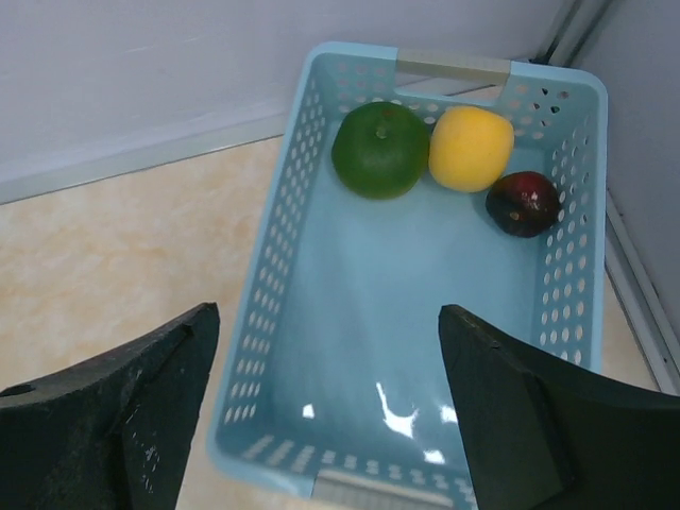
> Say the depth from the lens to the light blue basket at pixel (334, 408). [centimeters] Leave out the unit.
30.8
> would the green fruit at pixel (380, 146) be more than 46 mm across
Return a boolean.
true
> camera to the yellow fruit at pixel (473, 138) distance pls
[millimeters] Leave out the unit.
295
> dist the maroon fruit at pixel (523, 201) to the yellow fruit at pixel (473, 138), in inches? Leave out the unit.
2.3
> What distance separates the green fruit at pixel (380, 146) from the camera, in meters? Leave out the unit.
0.306
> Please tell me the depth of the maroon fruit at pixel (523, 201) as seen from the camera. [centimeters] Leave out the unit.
29.6
